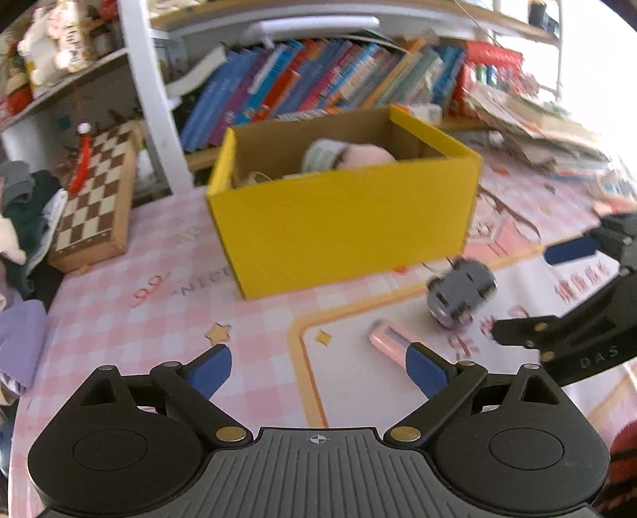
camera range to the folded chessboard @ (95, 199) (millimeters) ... 355
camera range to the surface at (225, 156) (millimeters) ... 281
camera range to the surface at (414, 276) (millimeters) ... 287
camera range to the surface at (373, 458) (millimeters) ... 52
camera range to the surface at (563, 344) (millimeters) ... 104
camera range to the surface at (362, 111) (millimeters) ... 370
